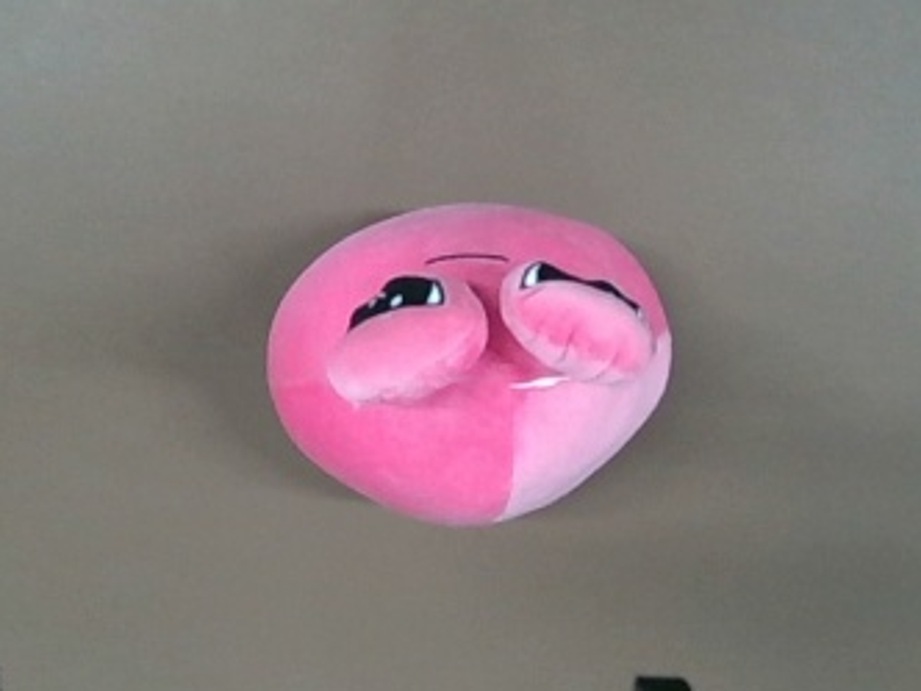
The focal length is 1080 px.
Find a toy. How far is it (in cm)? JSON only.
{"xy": [478, 378], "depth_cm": 42.0}
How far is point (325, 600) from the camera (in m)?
0.598
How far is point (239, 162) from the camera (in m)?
0.561
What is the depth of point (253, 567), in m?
0.596
